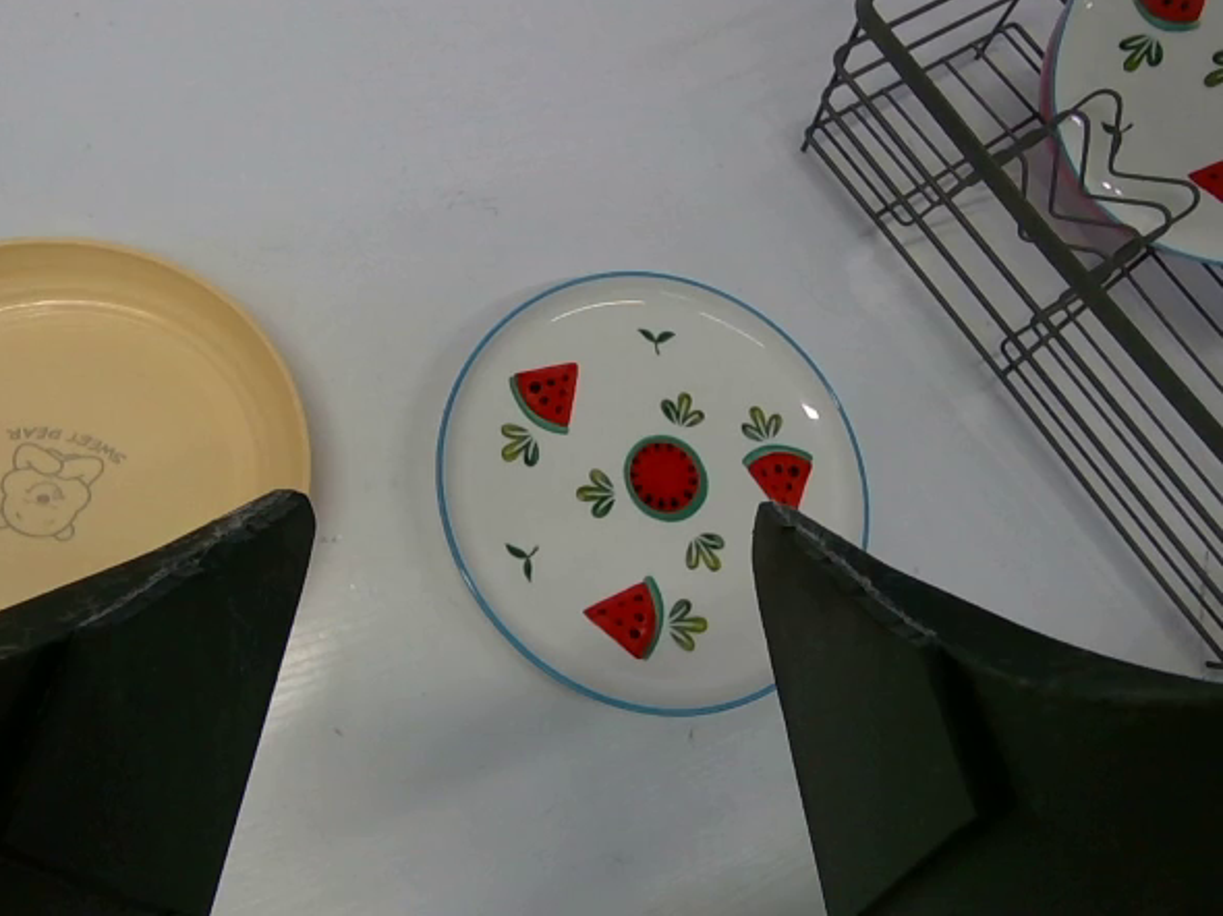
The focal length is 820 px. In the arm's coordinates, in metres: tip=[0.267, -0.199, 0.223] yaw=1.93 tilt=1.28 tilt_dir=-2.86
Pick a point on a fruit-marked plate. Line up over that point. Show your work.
Fruit-marked plate: pixel (627, 417)
Spot straight below the gripper: (413, 650)
Offset right in the image ≈ 0.090 m
Offset up in the image ≈ 0.109 m
Image right, in the arm's axes = (cos(yaw), sin(yaw)) = (cos(1.93), sin(1.93)) = (-0.352, 0.936)
Image up, in the arm's axes = (-sin(yaw), cos(yaw)) = (-0.936, -0.352)
Move = offset right * image right + offset up * image up = 0.090 * (-0.352, 0.936) + 0.109 * (-0.936, -0.352) = (-0.134, 0.046) m
Target = tip + move = (0.267, -0.199) + (-0.134, 0.046) = (0.133, -0.153) m
Length of the move = sqrt((-0.134)^2 + 0.046^2) = 0.142 m
Already lined up (within 0.02 m)? 0.142 >= 0.02, so no
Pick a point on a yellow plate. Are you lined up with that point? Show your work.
Yellow plate: pixel (96, 407)
Spot straight below the gripper: (413, 650)
Offset right in the image ≈ -0.136 m
Offset up in the image ≈ 0.090 m
Image right, in the arm's axes = (cos(yaw), sin(yaw)) = (cos(1.93), sin(1.93)) = (-0.352, 0.936)
Image up, in the arm's axes = (-sin(yaw), cos(yaw)) = (-0.936, -0.352)
Move = offset right * image right + offset up * image up = -0.136 * (-0.352, 0.936) + 0.090 * (-0.936, -0.352) = (-0.036, -0.159) m
Target = tip + move = (0.267, -0.199) + (-0.036, -0.159) = (0.231, -0.358) m
Length of the move = sqrt((-0.036)^2 + (-0.159)^2) = 0.163 m
Lined up (within 0.02 m)? 0.163 >= 0.02, so no
